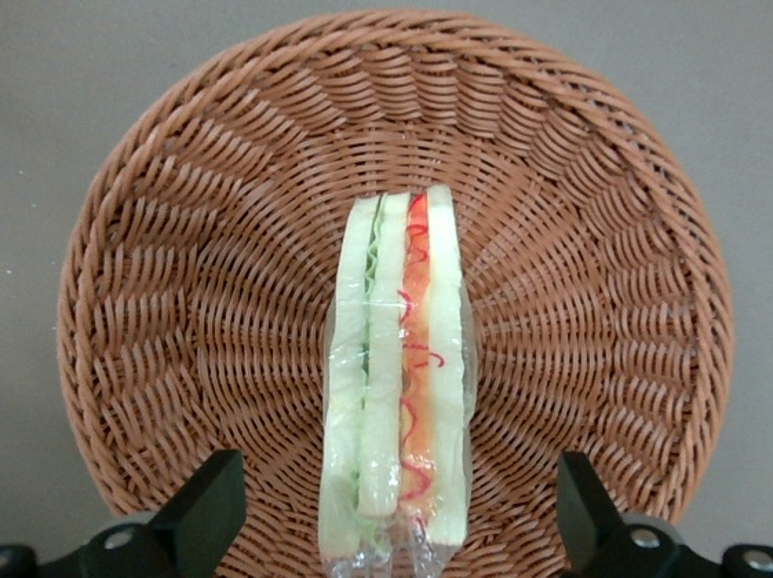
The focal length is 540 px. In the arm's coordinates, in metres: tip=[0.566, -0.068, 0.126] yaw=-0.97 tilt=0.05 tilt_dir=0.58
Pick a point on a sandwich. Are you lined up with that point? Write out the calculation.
Sandwich: at (396, 392)
Spot straight below the gripper: (406, 452)
Gap right in the picture ≈ -0.004 m
Gap up in the picture ≈ 0.015 m
Picture right, in the arm's axes = (cos(yaw), sin(yaw)) = (cos(-0.97), sin(-0.97)) = (0.565, -0.825)
Picture up, in the arm's axes = (-sin(yaw), cos(yaw)) = (0.825, 0.565)
Move = gap right × picture right + gap up × picture up = -0.004 × (0.565, -0.825) + 0.015 × (0.825, 0.565) = (0.010, 0.012) m
New position = tip + move = (0.566, -0.068) + (0.010, 0.012) = (0.576, -0.056) m
Distance to move = √(0.010² + 0.012²) = 0.016 m
Lined up (within 0.02 m)? 0.016 < 0.02, so yes
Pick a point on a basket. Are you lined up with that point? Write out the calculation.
Basket: at (593, 256)
Spot straight below the gripper: (406, 452)
Gap right in the picture ≈ 0.088 m
Gap up in the picture ≈ 0.055 m
Picture right, in the arm's axes = (cos(yaw), sin(yaw)) = (cos(-0.97), sin(-0.97)) = (0.565, -0.825)
Picture up, in the arm's axes = (-sin(yaw), cos(yaw)) = (0.825, 0.565)
Move = gap right × picture right + gap up × picture up = 0.088 × (0.565, -0.825) + 0.055 × (0.825, 0.565) = (0.095, -0.042) m
New position = tip + move = (0.566, -0.068) + (0.095, -0.042) = (0.661, -0.110) m
Distance to move = √(0.095² + (-0.042)²) = 0.104 m
Lined up (within 0.02 m)? 0.104 ≥ 0.02, so no
